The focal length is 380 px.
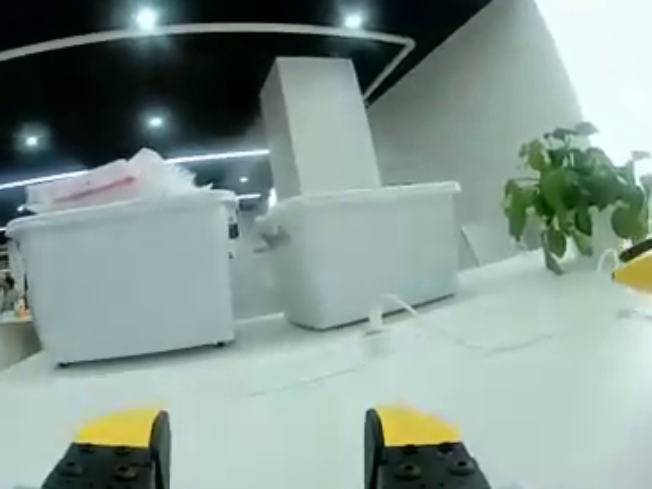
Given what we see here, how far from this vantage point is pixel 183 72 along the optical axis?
10.349ft

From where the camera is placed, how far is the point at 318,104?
3073 mm

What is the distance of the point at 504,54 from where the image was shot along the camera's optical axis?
2563 millimetres

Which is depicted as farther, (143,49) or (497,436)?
(143,49)

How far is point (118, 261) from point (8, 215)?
5.97m

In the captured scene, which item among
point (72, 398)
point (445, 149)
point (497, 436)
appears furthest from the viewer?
point (445, 149)

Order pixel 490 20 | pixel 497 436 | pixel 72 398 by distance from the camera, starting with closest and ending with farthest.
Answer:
1. pixel 497 436
2. pixel 72 398
3. pixel 490 20

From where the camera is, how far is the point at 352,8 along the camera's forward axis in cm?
272.6

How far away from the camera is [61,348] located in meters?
0.53

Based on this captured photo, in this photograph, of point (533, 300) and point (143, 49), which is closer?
point (533, 300)

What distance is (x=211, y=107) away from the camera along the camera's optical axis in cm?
390.9

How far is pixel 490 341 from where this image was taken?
416 millimetres

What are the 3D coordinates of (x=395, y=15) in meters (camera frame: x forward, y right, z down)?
(2.864, 0.690, -2.006)

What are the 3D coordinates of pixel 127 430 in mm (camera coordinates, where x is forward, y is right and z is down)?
(82, -51, 51)

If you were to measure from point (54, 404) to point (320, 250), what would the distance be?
48.8 centimetres

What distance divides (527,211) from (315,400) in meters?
0.72

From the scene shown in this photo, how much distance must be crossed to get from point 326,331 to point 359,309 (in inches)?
2.94

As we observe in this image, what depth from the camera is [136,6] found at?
2.15m

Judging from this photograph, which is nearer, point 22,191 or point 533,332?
point 533,332

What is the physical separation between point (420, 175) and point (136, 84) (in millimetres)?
3102

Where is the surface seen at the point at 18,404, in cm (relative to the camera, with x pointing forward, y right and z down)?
(32.3, -37.4, 21.1)

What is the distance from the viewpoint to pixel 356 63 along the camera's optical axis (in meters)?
3.67

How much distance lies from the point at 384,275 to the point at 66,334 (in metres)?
0.60
